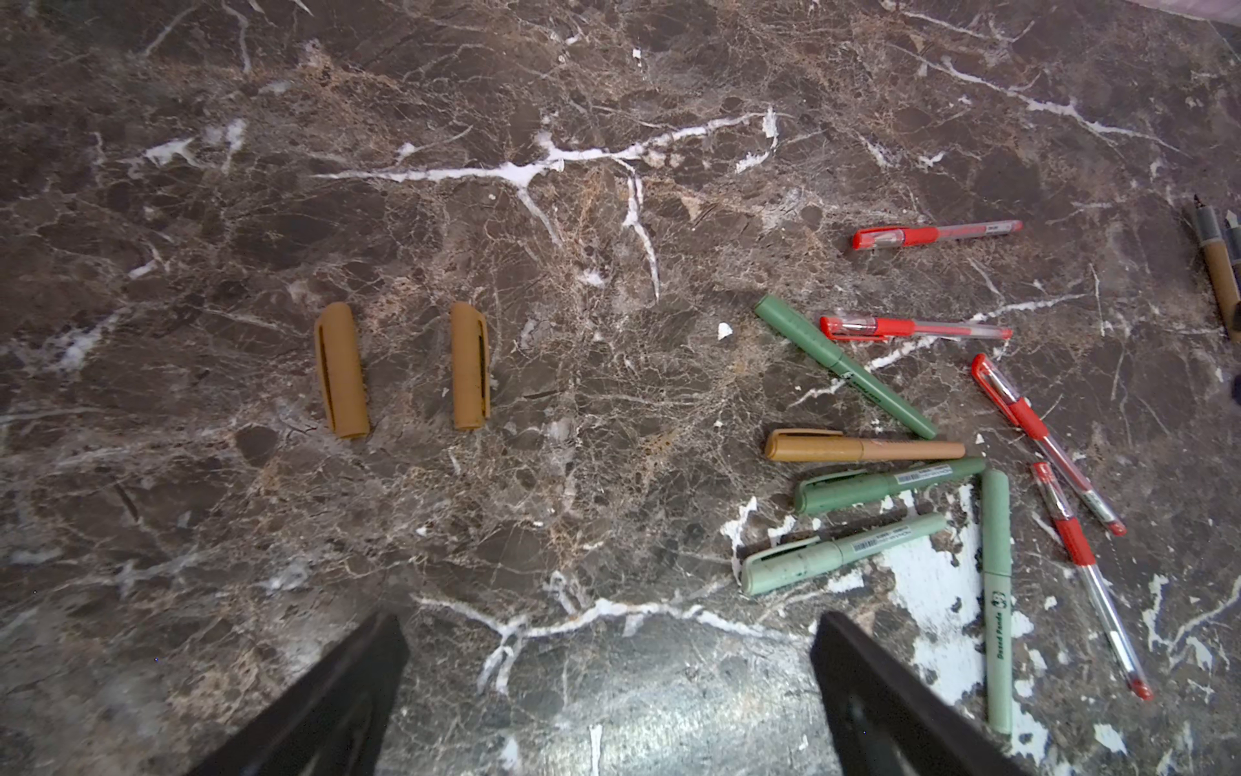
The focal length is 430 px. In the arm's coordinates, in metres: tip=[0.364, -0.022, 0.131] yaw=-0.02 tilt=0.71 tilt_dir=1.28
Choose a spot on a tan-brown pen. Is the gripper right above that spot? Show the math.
Tan-brown pen: pixel (821, 445)
Spot straight below the gripper: (542, 554)
Gap right in the image ≈ 0.155 m
Gap up in the image ≈ 0.051 m
Image right, in the arm's axes = (cos(yaw), sin(yaw)) = (cos(-0.02), sin(-0.02)) = (1.000, -0.020)
Image up, in the arm's axes = (-sin(yaw), cos(yaw)) = (0.020, 1.000)
Move = gap right × image right + gap up × image up = 0.155 × (1.000, -0.020) + 0.051 × (0.020, 1.000) = (0.156, 0.048) m
New position = tip + move = (0.364, -0.022) + (0.156, 0.048) = (0.520, 0.026) m
Length of the move = √(0.156² + 0.048²) = 0.163 m
Lined up (within 0.02 m)? 0.163 ≥ 0.02, so no
